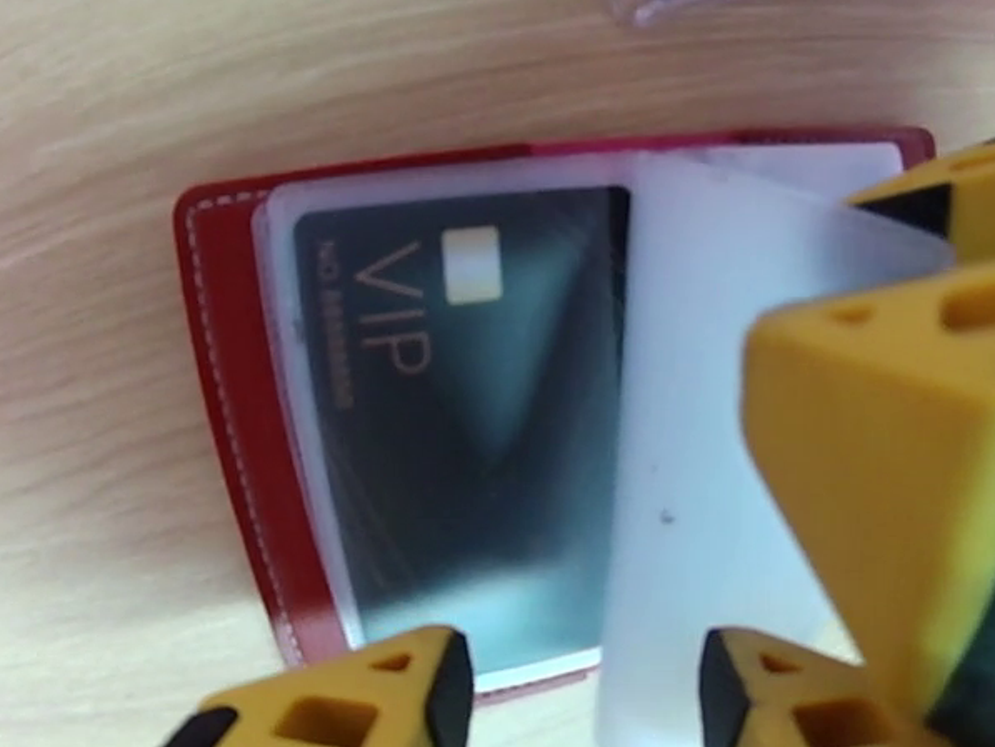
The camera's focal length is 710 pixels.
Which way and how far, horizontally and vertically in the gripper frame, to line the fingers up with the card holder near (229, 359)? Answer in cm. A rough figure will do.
Left by 6 centimeters / up by 3 centimeters
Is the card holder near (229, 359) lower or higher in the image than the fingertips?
Higher
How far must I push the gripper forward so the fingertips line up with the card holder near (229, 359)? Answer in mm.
26 millimeters
